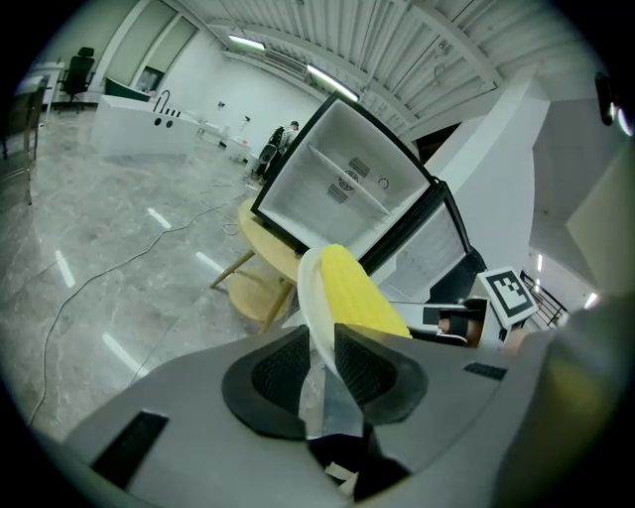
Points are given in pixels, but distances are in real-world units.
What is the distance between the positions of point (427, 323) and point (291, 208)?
64.4 centimetres

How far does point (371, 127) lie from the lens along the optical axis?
342 mm

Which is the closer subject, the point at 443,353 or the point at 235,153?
the point at 443,353

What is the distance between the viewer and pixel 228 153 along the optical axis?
2.877 metres

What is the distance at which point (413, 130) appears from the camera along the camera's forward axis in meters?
1.970

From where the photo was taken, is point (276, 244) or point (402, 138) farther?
point (402, 138)

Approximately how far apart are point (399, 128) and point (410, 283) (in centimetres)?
335.2

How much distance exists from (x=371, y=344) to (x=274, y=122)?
4.561 metres

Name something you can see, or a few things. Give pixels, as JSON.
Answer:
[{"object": "plate", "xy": [314, 298]}, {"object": "corn", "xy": [359, 290]}]

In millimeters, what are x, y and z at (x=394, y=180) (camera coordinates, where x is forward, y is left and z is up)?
(558, -319, 311)

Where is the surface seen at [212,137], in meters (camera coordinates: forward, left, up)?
(2.830, 2.764, 3.033)

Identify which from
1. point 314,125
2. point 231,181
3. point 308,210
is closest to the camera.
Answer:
point 314,125

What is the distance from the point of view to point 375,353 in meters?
0.066

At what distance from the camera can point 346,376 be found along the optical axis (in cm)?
9.5

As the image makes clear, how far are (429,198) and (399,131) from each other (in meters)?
3.276

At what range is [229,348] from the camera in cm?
6.3

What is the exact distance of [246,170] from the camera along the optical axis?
315.2cm

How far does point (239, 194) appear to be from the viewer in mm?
2077
